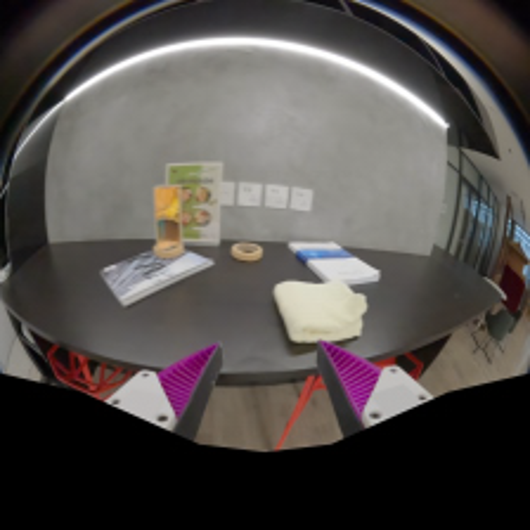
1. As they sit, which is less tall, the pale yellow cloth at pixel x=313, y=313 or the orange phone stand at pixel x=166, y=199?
The pale yellow cloth.
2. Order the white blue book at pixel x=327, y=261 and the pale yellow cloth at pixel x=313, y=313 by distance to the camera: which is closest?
The pale yellow cloth.
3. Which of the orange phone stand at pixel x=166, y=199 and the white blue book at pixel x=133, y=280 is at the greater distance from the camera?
The orange phone stand.
